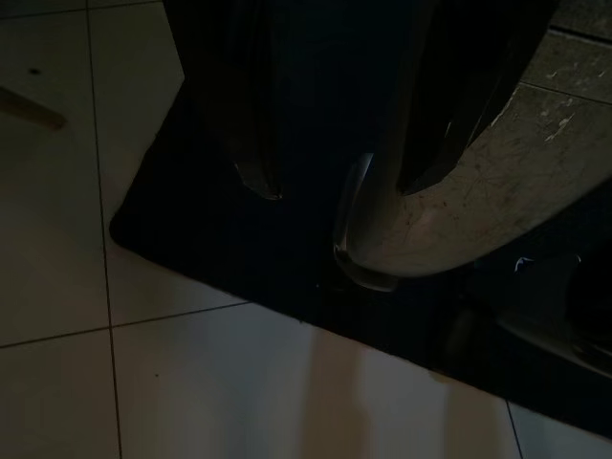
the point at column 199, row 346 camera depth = 578 millimeters
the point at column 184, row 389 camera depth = 567 millimeters
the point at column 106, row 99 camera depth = 673 millimeters
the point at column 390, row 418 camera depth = 555 millimeters
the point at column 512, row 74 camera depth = 66 millimeters
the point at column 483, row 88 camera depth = 67 millimeters
